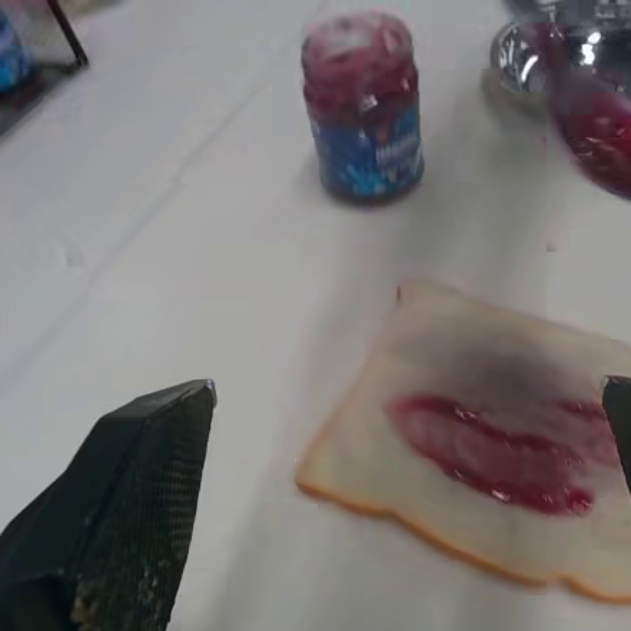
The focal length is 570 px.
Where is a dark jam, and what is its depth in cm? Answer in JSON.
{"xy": [358, 57], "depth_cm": 25.0}
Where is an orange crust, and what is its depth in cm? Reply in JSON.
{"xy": [365, 508], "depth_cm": 20.4}
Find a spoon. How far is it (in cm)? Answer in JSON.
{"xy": [613, 142], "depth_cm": 13.2}
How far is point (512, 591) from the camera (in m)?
0.185
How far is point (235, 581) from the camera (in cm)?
19.8
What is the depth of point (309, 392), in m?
0.242
